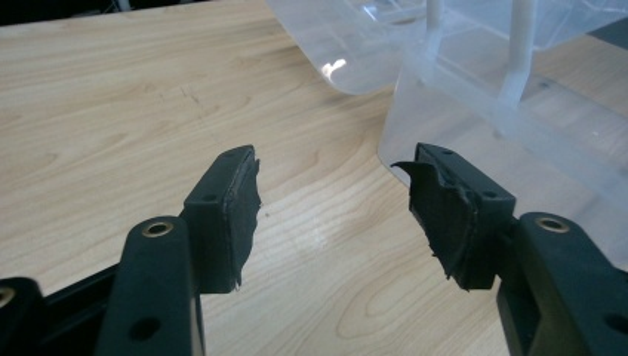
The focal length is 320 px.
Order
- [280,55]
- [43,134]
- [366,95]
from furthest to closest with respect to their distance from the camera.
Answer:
[280,55], [366,95], [43,134]

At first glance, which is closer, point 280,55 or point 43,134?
point 43,134

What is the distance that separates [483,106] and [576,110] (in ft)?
0.95

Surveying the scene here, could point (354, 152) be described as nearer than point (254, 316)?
No

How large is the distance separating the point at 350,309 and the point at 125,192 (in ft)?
0.58

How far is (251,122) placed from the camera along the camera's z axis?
0.29 m

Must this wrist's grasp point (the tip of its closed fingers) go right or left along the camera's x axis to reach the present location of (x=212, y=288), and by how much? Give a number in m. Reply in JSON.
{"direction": "left", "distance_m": 0.031}

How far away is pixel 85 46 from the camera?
35.2 cm

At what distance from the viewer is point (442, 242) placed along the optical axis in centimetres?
9.1

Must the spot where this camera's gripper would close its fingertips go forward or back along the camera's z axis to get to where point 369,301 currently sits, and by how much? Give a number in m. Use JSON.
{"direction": "forward", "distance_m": 0.089}

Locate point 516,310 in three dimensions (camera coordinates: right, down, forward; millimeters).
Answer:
(43, 28, 68)

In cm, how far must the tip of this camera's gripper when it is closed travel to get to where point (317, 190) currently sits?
14.4

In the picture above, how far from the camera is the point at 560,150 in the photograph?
0.16 metres

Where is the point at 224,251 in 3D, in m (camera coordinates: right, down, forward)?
(-0.022, 0.018, 0.080)

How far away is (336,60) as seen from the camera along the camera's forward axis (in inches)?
11.84

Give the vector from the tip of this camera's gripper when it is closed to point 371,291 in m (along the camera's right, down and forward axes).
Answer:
(0.031, 0.076, 0.094)

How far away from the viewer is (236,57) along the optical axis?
1.212ft

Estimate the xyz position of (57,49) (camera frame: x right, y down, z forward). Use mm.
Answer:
(-277, -138, 344)

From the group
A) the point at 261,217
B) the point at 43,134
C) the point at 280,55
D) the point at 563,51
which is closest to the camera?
the point at 261,217

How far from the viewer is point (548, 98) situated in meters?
0.39

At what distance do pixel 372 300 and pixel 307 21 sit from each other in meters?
0.26

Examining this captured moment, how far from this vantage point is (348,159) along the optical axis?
277mm

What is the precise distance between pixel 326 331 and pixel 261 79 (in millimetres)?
260

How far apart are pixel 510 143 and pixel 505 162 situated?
0.56 inches

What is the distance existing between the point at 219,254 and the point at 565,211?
183 millimetres

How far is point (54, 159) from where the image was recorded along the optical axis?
0.799 feet

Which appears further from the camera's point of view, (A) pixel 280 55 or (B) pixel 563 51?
(B) pixel 563 51
